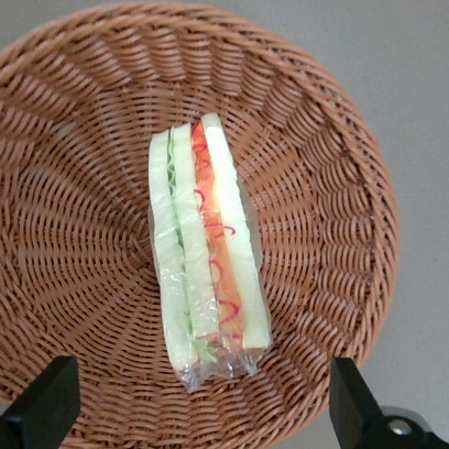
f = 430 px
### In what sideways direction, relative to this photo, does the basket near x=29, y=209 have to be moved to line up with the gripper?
right

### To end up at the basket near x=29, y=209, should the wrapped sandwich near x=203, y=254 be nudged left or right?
left

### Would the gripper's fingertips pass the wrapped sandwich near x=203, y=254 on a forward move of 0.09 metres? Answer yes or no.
yes

